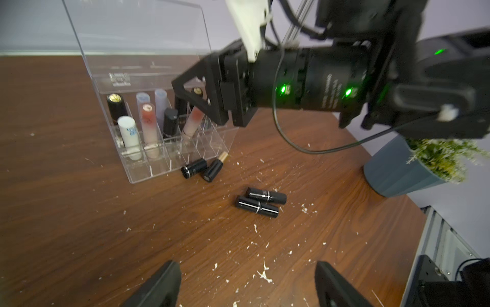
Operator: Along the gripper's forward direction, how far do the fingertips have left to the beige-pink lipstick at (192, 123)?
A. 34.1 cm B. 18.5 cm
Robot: B
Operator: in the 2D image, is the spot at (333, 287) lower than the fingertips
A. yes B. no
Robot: A
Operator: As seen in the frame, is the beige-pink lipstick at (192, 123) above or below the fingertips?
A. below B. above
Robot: B
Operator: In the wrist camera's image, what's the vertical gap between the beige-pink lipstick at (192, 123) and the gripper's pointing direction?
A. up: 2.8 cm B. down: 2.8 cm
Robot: A
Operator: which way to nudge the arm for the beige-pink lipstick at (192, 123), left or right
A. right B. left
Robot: B
